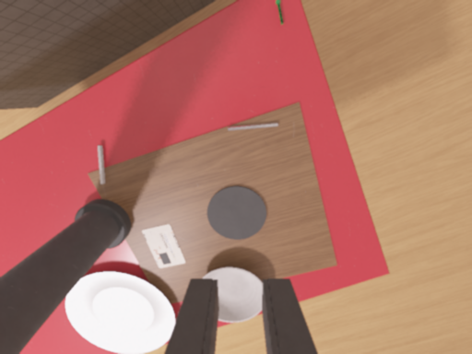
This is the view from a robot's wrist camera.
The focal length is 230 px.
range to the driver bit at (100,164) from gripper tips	349 millimetres
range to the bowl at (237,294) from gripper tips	389 millimetres
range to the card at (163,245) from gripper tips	353 millimetres
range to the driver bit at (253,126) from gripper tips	269 millimetres
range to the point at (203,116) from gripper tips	285 millimetres
